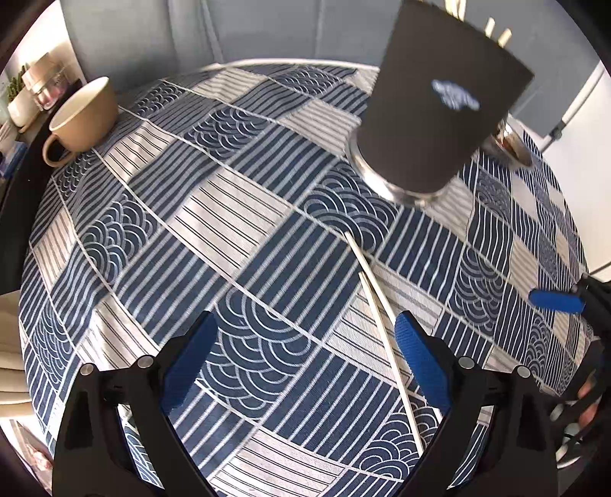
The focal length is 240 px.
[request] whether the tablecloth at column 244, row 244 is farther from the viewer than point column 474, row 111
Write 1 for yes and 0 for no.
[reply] 1
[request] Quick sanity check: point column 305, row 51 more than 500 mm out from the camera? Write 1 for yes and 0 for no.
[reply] 0
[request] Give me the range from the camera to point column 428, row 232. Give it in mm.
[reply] 192
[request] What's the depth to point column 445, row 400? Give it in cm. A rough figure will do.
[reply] 5
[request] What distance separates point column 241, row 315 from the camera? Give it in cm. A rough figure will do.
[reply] 15
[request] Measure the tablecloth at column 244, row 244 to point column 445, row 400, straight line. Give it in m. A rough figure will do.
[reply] 0.15
